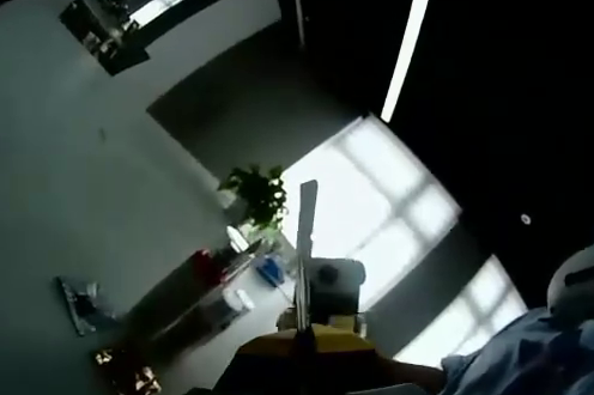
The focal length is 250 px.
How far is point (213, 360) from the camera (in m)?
0.31
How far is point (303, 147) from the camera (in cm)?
279.7
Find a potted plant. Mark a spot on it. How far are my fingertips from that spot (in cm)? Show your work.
Where the fingertips would meet: pixel (296, 309), depth: about 12.4 cm
Potted plant: pixel (261, 194), depth: about 132.4 cm
Ahead = object depth - fingertip depth = 132.4 - 12.4 = 120.0 cm
Right of the fingertips: about -20.8 cm
Down from the fingertips: about -13.9 cm
Distance = sqrt(ahead^2 + right^2 + down^2) = sqrt(120.0^2 + (-20.8)^2 + (-13.9)^2) = 122.6 cm
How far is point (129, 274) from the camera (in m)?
0.28
